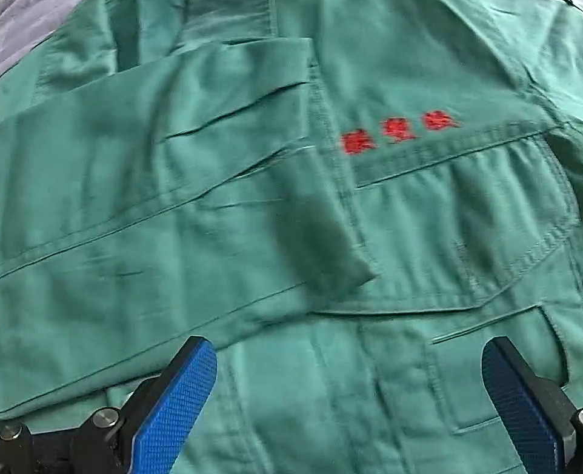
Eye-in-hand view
Question: distance the surface at 544,436 and the surface at 571,175
Use millimeters. Roughly is fine. Leave out the unit.
Answer: 154

Question: For my depth test, please say which of the surface at 544,436 and the surface at 576,142 is the farther object.
Answer: surface at 576,142

Question: How far into the scene is the surface at 145,201, counting from the camera (millimeters)? Roughly is fine. Leave out the unit.
Answer: 177

Question: Guess how far the surface at 334,264 is from the lens. Use millimeters. Roughly is fine. Leave out the unit.
Answer: 155

Question: Distance from the surface at 334,264 to the surface at 360,114 (millimeters)? Roughly is fine. Leave out the unit.
Answer: 78

Question: Camera distance of the surface at 571,175 (millimeters)? Roughly is fine. Leave out the unit.
Answer: 155

Question: How far off is the surface at 360,114 from whoever took this picture (millimeters)? Roughly is fine. Leave out the unit.
Answer: 178

Question: Could you estimate how far the surface at 500,200 is from the camera (millimeters)? Roughly is fine. Leave out the unit.
Answer: 155

